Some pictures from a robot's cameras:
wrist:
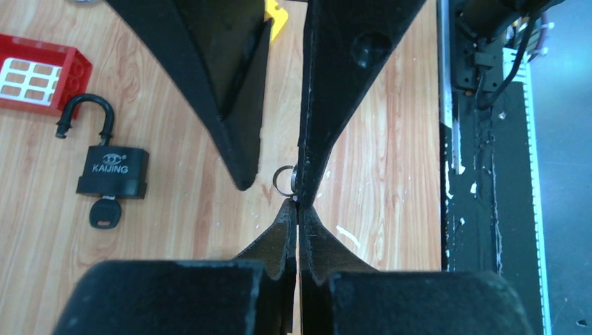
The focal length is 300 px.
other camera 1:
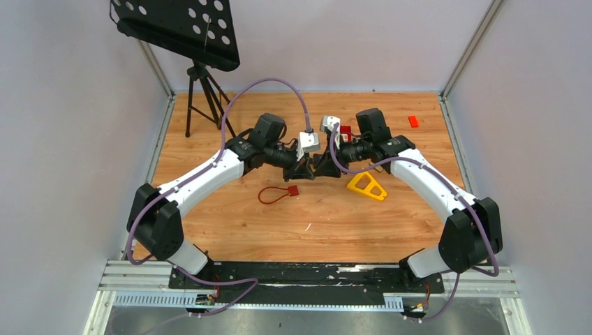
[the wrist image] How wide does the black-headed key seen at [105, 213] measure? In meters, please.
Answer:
Roughly 0.027 m
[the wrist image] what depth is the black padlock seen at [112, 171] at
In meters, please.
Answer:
Roughly 0.280 m
